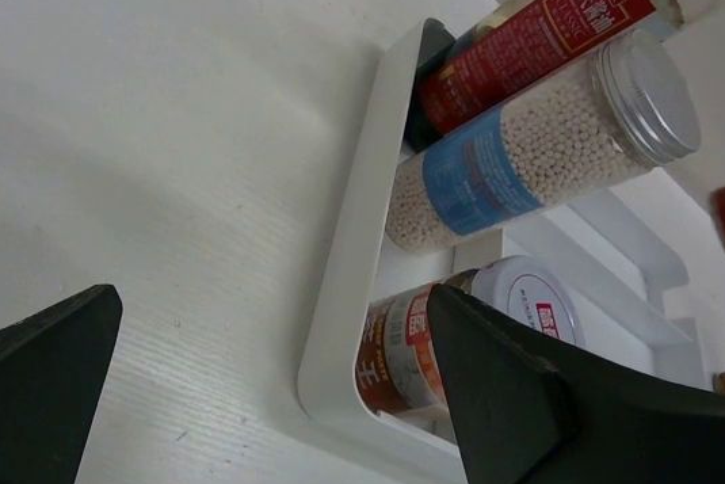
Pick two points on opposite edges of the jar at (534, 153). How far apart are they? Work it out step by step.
Actual size ≈ 5.5 cm
Endpoints: (512, 98), (555, 205)
Apparent size = sqrt((555 - 512)^2 + (205 - 98)^2) = 115 px
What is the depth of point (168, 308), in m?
0.227
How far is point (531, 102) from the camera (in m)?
0.242
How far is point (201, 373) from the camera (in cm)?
22.5
